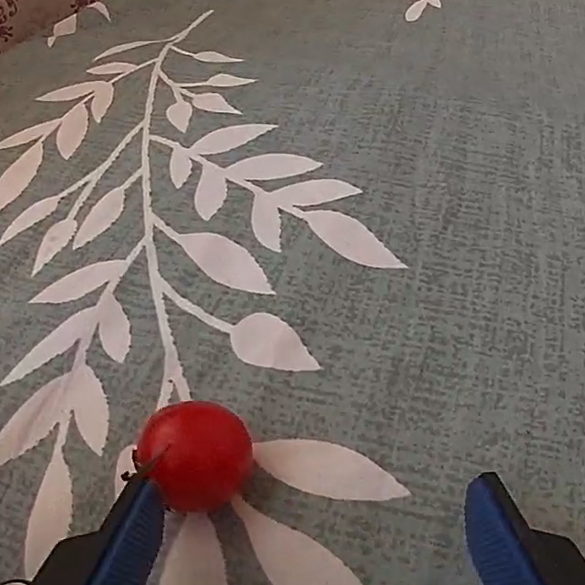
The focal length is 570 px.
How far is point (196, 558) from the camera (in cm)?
12.8
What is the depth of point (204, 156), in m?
0.231
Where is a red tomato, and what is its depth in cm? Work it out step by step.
Position in the image: (195, 445)
Opposite edges: (164, 407), (230, 499)
Size in the image = √((230 - 164)² + (499 - 407)²) = 113 px
Actual size ≈ 2.6 cm
Depth = focal length · actual size / size in the image = 570 · 2.6 / 113 = 13.1 cm
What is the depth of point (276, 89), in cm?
26.1
